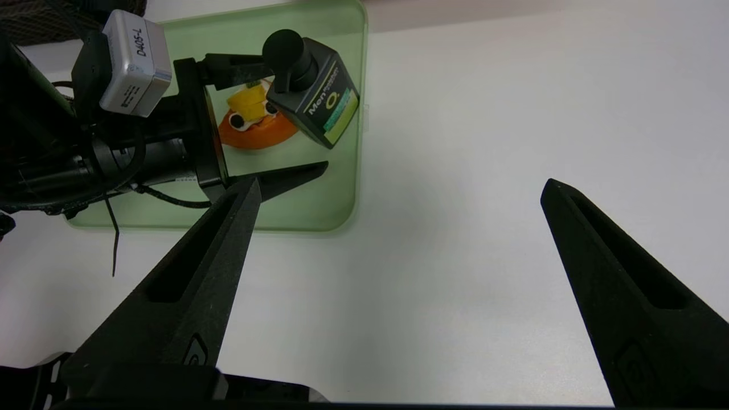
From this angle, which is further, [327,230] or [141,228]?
[141,228]

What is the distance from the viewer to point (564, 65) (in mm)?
349

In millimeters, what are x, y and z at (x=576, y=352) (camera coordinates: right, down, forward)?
(172, 119, 302)

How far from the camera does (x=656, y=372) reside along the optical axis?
6.8 centimetres

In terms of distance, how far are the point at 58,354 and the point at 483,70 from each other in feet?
1.894

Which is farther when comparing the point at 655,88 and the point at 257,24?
the point at 257,24

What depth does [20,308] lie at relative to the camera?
45.2 centimetres

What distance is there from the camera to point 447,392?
0.320 m

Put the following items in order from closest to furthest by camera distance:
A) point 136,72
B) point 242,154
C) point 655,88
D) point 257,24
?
point 136,72 → point 655,88 → point 242,154 → point 257,24

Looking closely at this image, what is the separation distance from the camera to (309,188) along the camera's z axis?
386 millimetres

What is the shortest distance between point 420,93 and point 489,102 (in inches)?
2.71

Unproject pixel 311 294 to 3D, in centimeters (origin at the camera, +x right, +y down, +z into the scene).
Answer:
(-5.5, 8.6, 36.6)

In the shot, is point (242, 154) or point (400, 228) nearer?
point (400, 228)

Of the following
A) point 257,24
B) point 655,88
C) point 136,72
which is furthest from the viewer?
point 257,24

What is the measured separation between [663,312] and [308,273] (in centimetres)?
32.5

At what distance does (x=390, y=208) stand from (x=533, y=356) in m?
0.179

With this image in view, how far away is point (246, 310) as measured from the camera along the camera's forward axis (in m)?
0.379

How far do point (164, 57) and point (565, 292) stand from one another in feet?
1.115

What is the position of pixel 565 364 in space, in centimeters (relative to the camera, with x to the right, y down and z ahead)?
(16.3, 12.9, 30.2)

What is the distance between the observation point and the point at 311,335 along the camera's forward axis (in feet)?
1.176

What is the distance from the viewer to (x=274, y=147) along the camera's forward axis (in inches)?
15.94

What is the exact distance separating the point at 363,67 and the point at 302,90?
0.126 meters

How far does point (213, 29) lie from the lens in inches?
18.01
